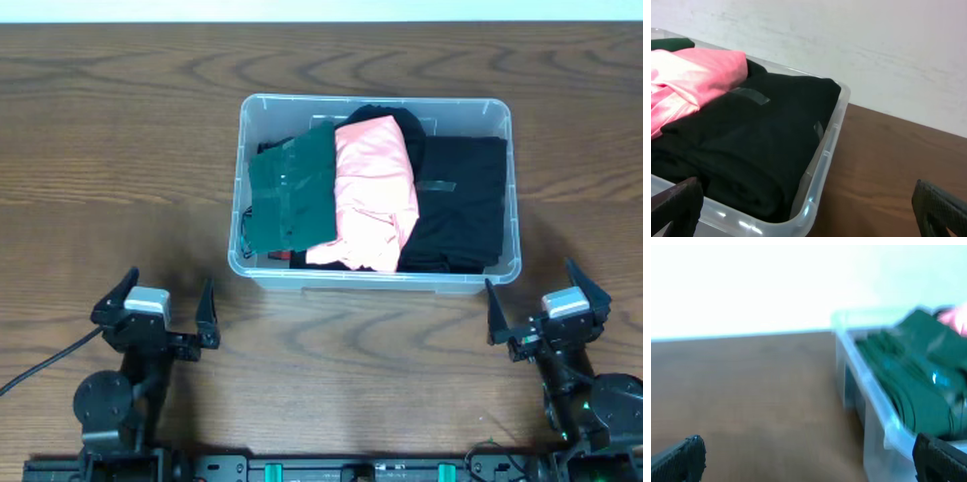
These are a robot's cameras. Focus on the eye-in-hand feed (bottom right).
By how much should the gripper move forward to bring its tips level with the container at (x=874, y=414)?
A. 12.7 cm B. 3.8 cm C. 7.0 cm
C.
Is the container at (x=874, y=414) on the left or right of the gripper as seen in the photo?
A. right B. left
A.
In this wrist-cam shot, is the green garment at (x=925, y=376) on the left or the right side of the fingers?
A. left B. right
B.
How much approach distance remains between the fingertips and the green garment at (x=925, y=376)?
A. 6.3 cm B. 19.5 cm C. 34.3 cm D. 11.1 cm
D.
